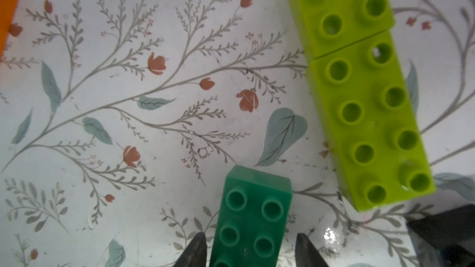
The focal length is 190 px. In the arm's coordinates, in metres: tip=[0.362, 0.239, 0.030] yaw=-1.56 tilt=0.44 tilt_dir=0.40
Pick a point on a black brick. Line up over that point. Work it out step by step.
Black brick: pixel (474, 258)
Going straight down, the gripper lands at: (252, 245)
Offset right in the picture ≈ 0.090 m
Offset up in the picture ≈ 0.008 m, ignoring height (the point only appears below the landing spot because of the viewpoint)
Picture right, in the arm's axes = (cos(yaw), sin(yaw)) = (cos(-1.56), sin(-1.56)) = (0.011, -1.000)
Picture up, in the arm's axes = (-sin(yaw), cos(yaw)) = (1.000, 0.011)
Move = offset right × picture right + offset up × picture up = 0.090 × (0.011, -1.000) + 0.008 × (1.000, 0.011) = (0.009, -0.090) m
Target = tip + move = (0.362, 0.239) + (0.009, -0.090) = (0.371, 0.149) m
Length of the move = √(0.009² + (-0.090)²) = 0.090 m
Already lined up (within 0.02 m)? 0.090 ≥ 0.02, so no
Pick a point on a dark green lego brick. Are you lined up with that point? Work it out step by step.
Dark green lego brick: pixel (257, 194)
Going straight down, the gripper lands at: (252, 245)
Offset right in the picture ≈ 0.003 m
Offset up in the picture ≈ 0.027 m
Picture right, in the arm's axes = (cos(yaw), sin(yaw)) = (cos(-1.56), sin(-1.56)) = (0.011, -1.000)
Picture up, in the arm's axes = (-sin(yaw), cos(yaw)) = (1.000, 0.011)
Move = offset right × picture right + offset up × picture up = 0.003 × (0.011, -1.000) + 0.027 × (1.000, 0.011) = (0.027, -0.003) m
Target = tip + move = (0.362, 0.239) + (0.027, -0.003) = (0.389, 0.236) m
Length of the move = √(0.027² + (-0.003)²) = 0.027 m
Lined up (within 0.02 m)? 0.027 ≥ 0.02, so no
